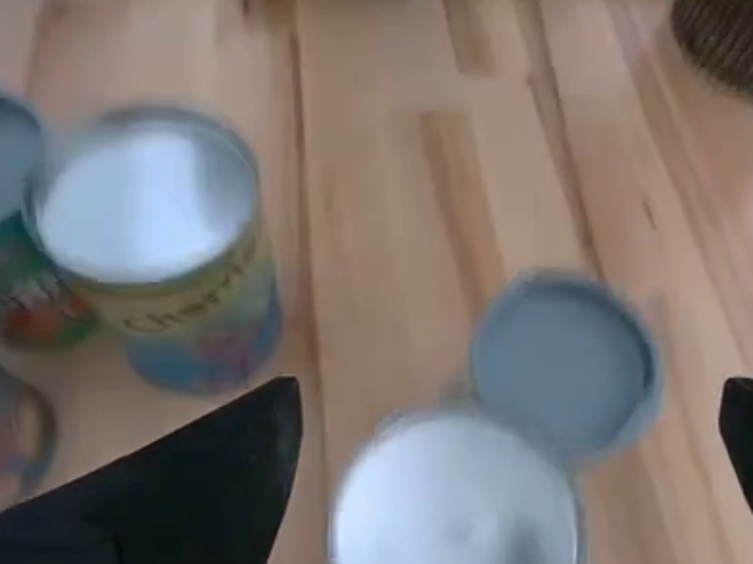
<question>Estimate the can seen at 145,215's real width, not how big it looks in the image. I need it in centimetres. Digits only.</question>
<answer>6.2</answer>
<question>How long is the can seen at 145,215 in reality? I need it in centimetres. Digits only.</question>
<answer>10.7</answer>
<question>Report the depth value at the can seen at 145,215. I need it in centimetres. Digits only.</question>
<answer>18.8</answer>
